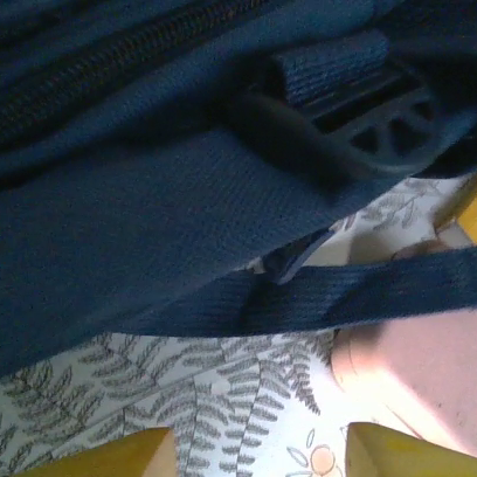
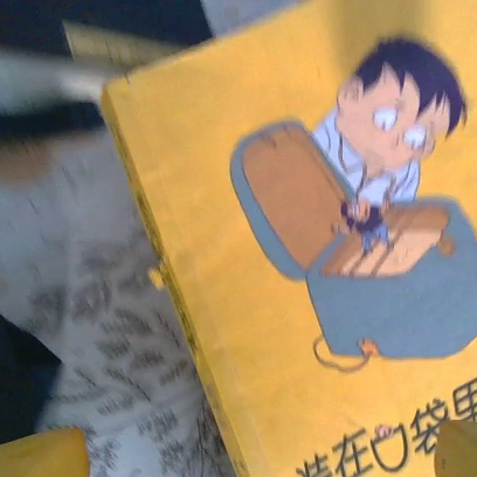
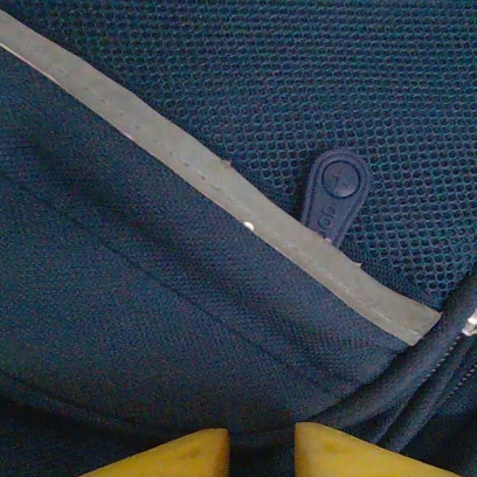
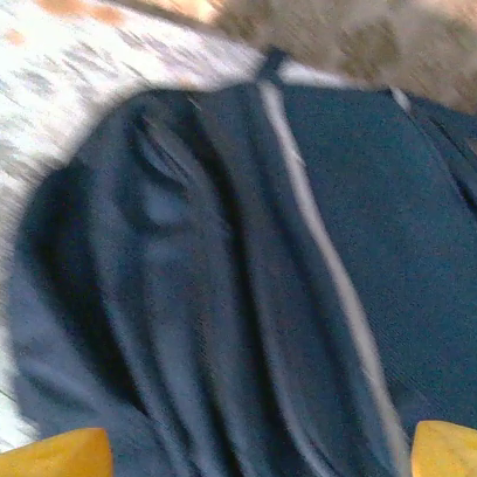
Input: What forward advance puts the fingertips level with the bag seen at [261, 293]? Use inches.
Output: 4
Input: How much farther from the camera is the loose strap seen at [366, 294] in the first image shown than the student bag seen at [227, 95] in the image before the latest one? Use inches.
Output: 3
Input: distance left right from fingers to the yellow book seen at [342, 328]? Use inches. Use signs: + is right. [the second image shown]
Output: 1
